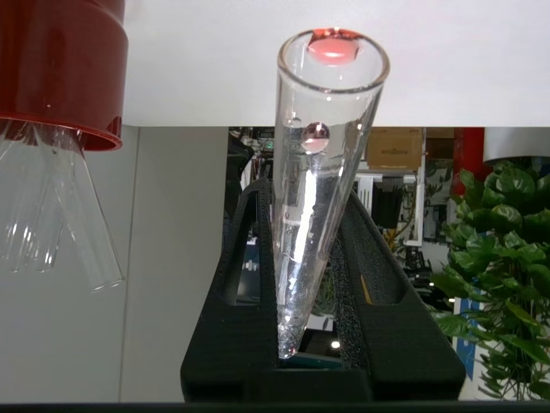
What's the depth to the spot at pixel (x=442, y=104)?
36.4 centimeters
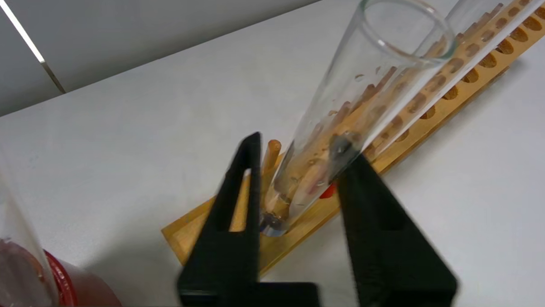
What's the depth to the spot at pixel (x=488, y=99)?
32.8 centimeters
